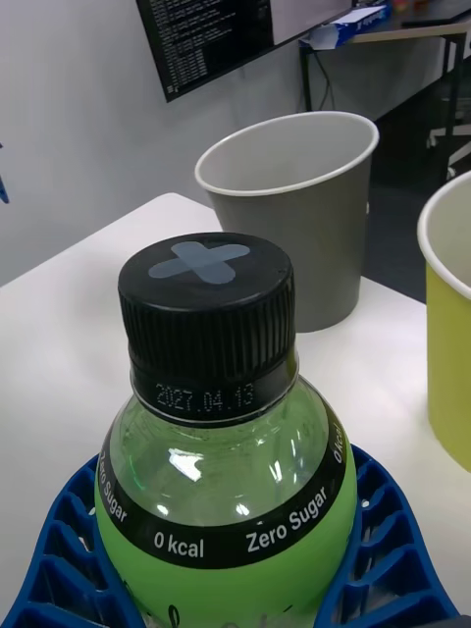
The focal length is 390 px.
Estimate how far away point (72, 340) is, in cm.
65.8
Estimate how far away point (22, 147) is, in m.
1.483
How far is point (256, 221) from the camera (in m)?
0.407
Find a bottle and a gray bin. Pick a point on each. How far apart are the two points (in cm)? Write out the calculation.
Bottle: pixel (218, 478), depth ~ 9.2 cm
Gray bin: pixel (311, 188), depth ~ 36.8 cm
Difference in the image plane ~ 18.0 cm
Depth difference = 36.8 - 9.2 = 27.6 cm
Total distance = sqrt(difference in the image plane**2 + depth difference**2) = sqrt(18.0**2 + 27.6**2) = 33.0 cm
